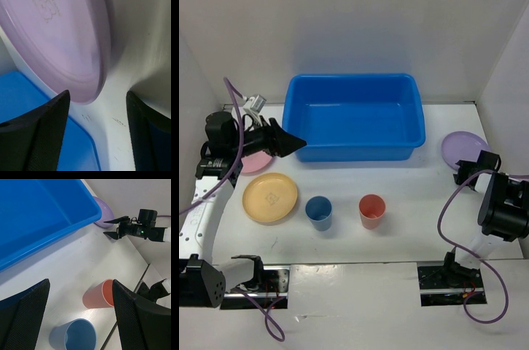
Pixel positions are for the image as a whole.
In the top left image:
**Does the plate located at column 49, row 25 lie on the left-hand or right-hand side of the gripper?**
left

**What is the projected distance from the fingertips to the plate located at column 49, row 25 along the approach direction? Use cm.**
6.9

